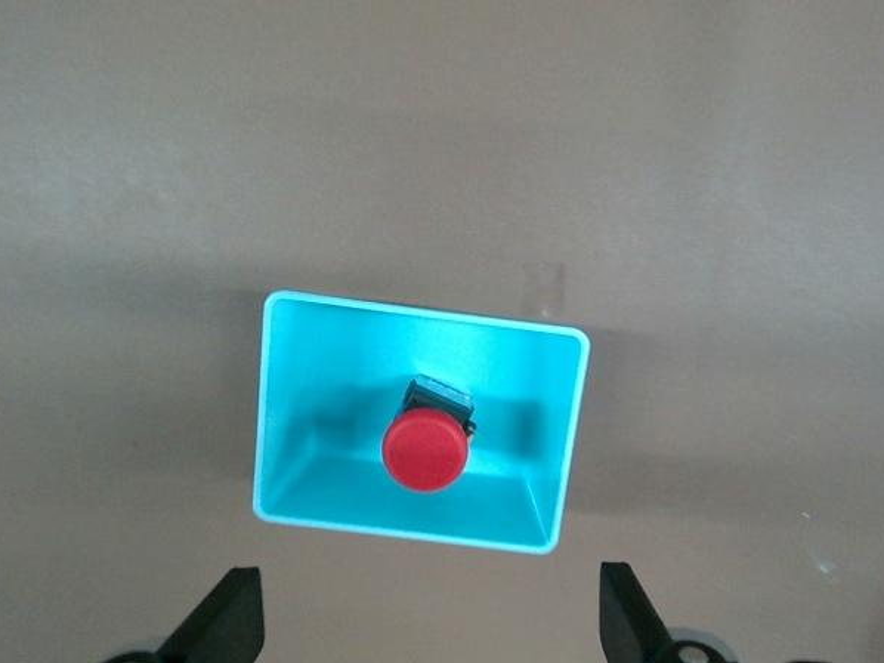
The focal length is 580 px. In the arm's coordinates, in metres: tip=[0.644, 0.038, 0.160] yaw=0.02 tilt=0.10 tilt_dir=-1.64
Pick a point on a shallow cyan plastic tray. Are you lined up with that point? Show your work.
Shallow cyan plastic tray: pixel (342, 358)
Spot straight below the gripper: (450, 451)
Offset right in the image ≈ -0.065 m
Offset up in the image ≈ 0.031 m
Image right, in the arm's axes = (cos(yaw), sin(yaw)) = (cos(0.02), sin(0.02)) = (1.000, 0.020)
Image up, in the arm's axes = (-sin(yaw), cos(yaw)) = (-0.020, 1.000)
Move = offset right * image right + offset up * image up = -0.065 * (1.000, 0.020) + 0.031 * (-0.020, 1.000) = (-0.066, 0.030) m
New position = tip + move = (0.644, 0.038) + (-0.066, 0.030) = (0.578, 0.068) m
Distance to move = sqrt((-0.066)^2 + 0.030^2) = 0.072 m
Lined up (within 0.02 m)? 0.072 >= 0.02, so no
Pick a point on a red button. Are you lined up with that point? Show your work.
Red button: pixel (425, 443)
Spot straight below the gripper: (450, 451)
Offset right in the image ≈ -0.012 m
Offset up in the image ≈ 0.004 m
Image right, in the arm's axes = (cos(yaw), sin(yaw)) = (cos(0.02), sin(0.02)) = (1.000, 0.020)
Image up, in the arm's axes = (-sin(yaw), cos(yaw)) = (-0.020, 1.000)
Move = offset right * image right + offset up * image up = -0.012 * (1.000, 0.020) + 0.004 * (-0.020, 1.000) = (-0.012, 0.004) m
New position = tip + move = (0.644, 0.038) + (-0.012, 0.004) = (0.632, 0.042) m
Distance to move = sqrt((-0.012)^2 + 0.004^2) = 0.013 m
Lined up (within 0.02 m)? 0.013 < 0.02, so yes
